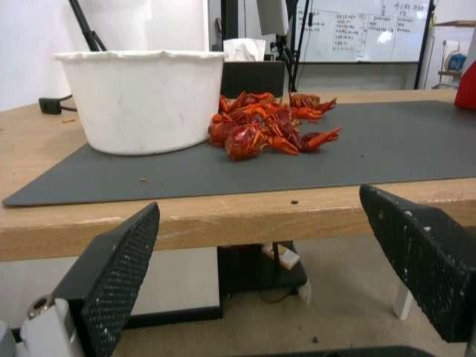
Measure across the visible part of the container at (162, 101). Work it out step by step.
Actual span ≈ 17.8 cm
Edges: (75, 103), (218, 101)
Apparent span = √((218 - 75)² + (103 - 101)²) = 143 px
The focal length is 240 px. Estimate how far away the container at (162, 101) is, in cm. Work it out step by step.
Depth = focal length · actual span / apparent span = 240 · 17.8 / 143 = 29.9 cm
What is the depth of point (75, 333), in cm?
6.7
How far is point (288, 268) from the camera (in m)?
1.227
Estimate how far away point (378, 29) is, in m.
2.529
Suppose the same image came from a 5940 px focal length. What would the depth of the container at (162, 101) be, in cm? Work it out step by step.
Depth = focal length · actual span / apparent span = 5940 · 17.8 / 143 = 739.4 cm
